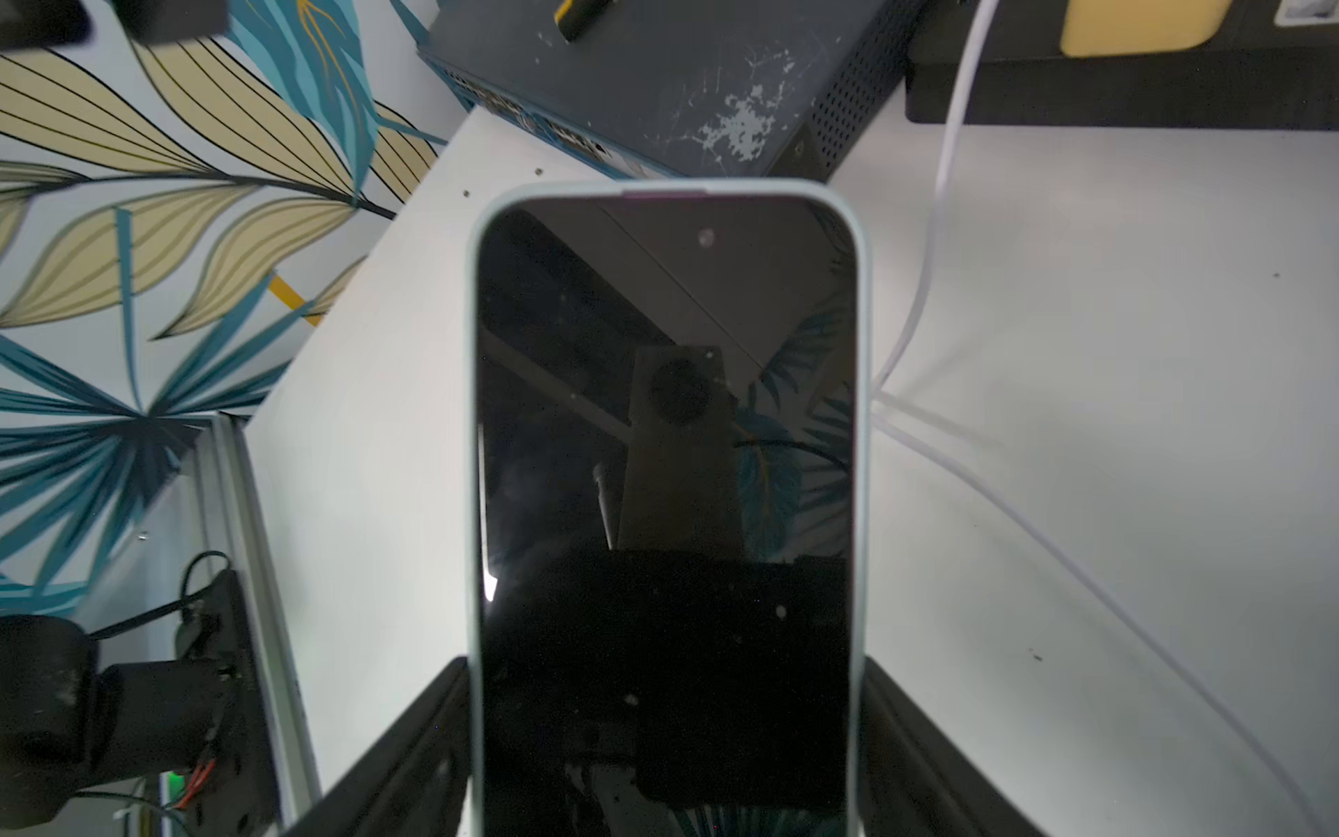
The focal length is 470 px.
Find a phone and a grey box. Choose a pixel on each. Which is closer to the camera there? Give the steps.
Phone: at (667, 585), depth ≈ 8.3 cm
Grey box: at (694, 88), depth ≈ 24.4 cm
Comparison: 8.3 < 24.4
Answer: phone
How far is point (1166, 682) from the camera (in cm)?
13.6
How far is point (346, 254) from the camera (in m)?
0.527
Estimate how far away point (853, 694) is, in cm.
8.2
